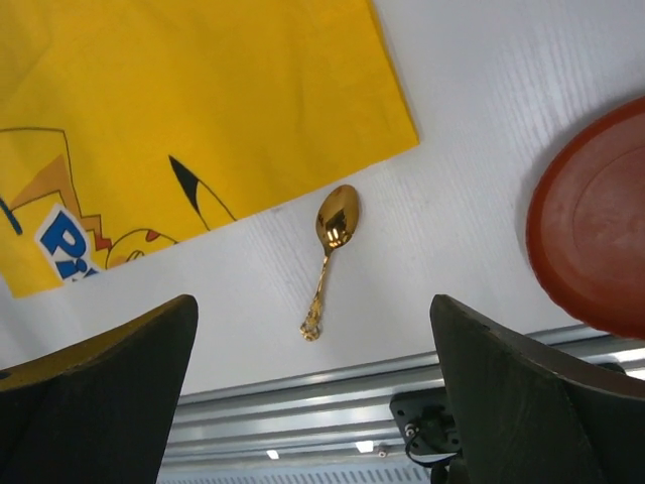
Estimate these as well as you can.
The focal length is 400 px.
range to the spoon at pixel (328, 252) = 35.4 cm
point (566, 192) camera depth = 27.7 cm
camera range to point (309, 63) = 30.0 cm
point (320, 45) / the spoon at pixel (328, 252) distance = 16.7 cm
camera range to point (320, 45) = 29.3 cm
nearer of point (245, 291) and point (423, 136) = Point (423, 136)
camera range to point (627, 160) = 26.0 cm
measured depth of point (305, 88) = 30.8 cm
